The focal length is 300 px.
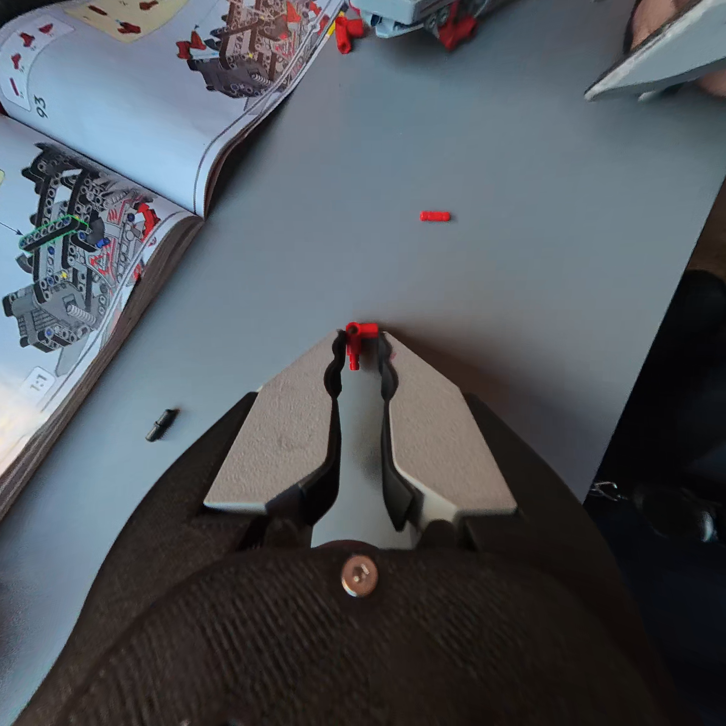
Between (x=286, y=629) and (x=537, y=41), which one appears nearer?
(x=286, y=629)

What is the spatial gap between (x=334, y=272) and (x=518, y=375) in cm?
10.9

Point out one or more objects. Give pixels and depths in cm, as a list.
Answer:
- black pin (162, 424): 14.3 cm
- grey table (511, 275): 16.2 cm

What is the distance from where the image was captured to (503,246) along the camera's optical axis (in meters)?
0.164

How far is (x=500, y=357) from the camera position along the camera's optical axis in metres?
0.156

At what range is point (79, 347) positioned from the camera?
0.472 ft

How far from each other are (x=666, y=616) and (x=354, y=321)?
0.654 ft

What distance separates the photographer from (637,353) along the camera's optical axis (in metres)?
0.156

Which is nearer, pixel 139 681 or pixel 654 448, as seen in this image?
pixel 139 681

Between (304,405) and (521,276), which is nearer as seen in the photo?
(304,405)

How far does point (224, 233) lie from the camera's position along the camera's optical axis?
163mm

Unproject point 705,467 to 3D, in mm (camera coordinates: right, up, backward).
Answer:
(174, -53, -155)

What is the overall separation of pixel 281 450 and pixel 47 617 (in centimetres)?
16.2

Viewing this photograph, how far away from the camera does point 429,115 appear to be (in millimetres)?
175

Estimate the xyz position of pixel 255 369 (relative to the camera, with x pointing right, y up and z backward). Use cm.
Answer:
(-5.4, -0.4, -15.3)

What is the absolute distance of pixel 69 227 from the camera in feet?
0.480

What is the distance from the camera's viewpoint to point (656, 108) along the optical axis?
17.7cm

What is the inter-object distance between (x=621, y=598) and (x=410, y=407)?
0.055 m
